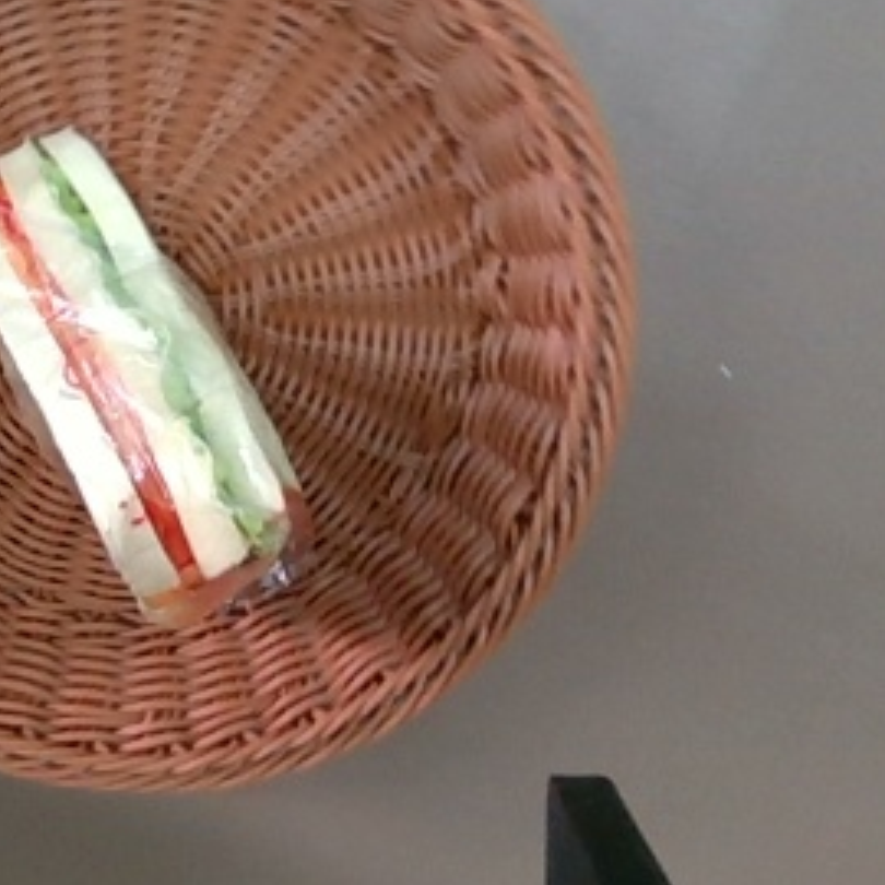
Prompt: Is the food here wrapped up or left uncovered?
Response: Wrapped in clear plastic

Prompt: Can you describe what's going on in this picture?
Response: A sandwich with red and green fillings, wrapped in clear plastic, lies in a round reddish-brown wicker basket. The basket sits on a plain grey surface and is partly cut off at the left. A dark gripper tip pokes in at the bottom edge.

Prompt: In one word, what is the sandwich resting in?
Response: Basket

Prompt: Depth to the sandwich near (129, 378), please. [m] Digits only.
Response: 0.333

